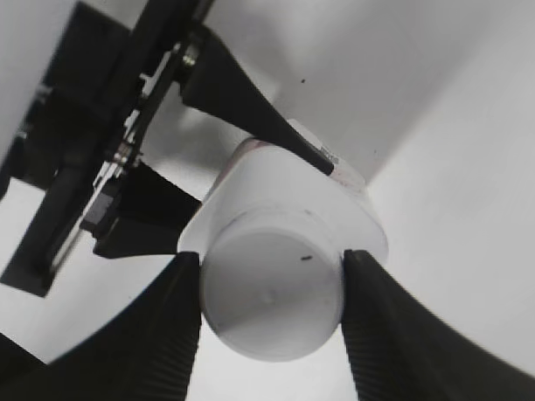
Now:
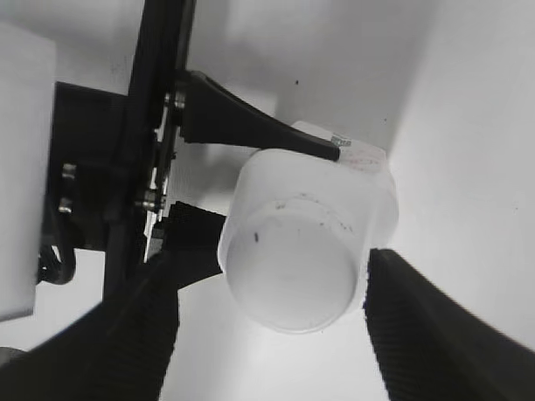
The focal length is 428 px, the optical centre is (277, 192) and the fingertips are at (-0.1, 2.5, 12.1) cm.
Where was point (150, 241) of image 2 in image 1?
[98, 196]
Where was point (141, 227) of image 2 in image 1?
[92, 176]
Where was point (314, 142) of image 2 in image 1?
[313, 151]
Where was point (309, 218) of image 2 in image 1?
[304, 236]
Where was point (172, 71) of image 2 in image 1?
[188, 20]
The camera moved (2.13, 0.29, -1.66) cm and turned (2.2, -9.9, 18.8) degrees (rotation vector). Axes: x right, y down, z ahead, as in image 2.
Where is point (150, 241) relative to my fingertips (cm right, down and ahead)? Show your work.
In image 1: (98, 196)
Lens distortion: small
Without the rotation = (98, 196) rotated by (-2.2, 9.9, -18.8) degrees = (191, 255)
Disparity in x = 191 − 150 = 41 px
Pixels from centre = 191 − 277 = -86 px
Depth = (focal length × move right − pixels from centre × move ahead) ÷ disparity = (428 × 2.13 − (-86) × (-1.66)) ÷ 41 = (911.64 − 142.76) ÷ 41 = 768.88 ÷ 41 = 18.8 cm
Right of the camera = (x − centre x) × depth ÷ focal length = (150 − 277) × 18.8 ÷ 428 = -5.6 cm
Down from the camera = (y − centre y) × depth ÷ focal length = (241 − 192) × 18.8 ÷ 428 = 2.2 cm
Offset = (right, down, depth) − fingertips = (-5.6, 2.2, 18.8) − (-0.1, 2.5, 12.1) = (-5.5, -0.3, 6.7) cm
Would closing now pinch that exact spot? no
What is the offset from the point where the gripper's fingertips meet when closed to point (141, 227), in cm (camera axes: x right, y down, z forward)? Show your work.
In image 1: (92, 176)
Lens distortion: small
Without the rotation = (92, 176) rotated by (-2.2, 9.9, -18.8) degrees = (180, 238)
Disparity in x = 180 − 141 = 39 px
Pixels from centre = 180 − 277 = -97 px
Depth = (focal length × move right − pixels from centre × move ahead) ÷ disparity = (428 × 2.13 − (-97) × (-1.66)) ÷ 39 = (911.64 − 161.02) ÷ 39 = 750.62 ÷ 39 = 19.2 cm
Right of the camera = (x − centre x) × depth ÷ focal length = (141 − 277) × 19.2 ÷ 428 = -6.1 cm
Down from the camera = (y − centre y) × depth ÷ focal length = (227 − 192) × 19.2 ÷ 428 = 1.6 cm
Offset = (right, down, depth) − fingertips = (-6.1, 1.6, 19.2) − (-0.1, 2.5, 12.1) = (-6.0, -0.9, 7.1) cm
Would closing now pinch that exact spot? no
